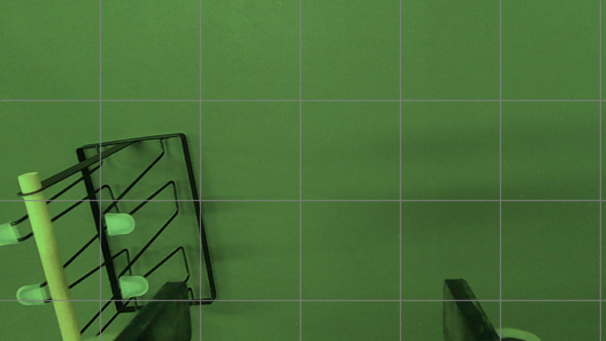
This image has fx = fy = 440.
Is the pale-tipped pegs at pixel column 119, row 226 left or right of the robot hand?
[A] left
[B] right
[A]
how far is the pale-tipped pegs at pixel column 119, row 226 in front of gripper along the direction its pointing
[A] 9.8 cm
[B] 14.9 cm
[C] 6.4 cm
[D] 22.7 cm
[D]
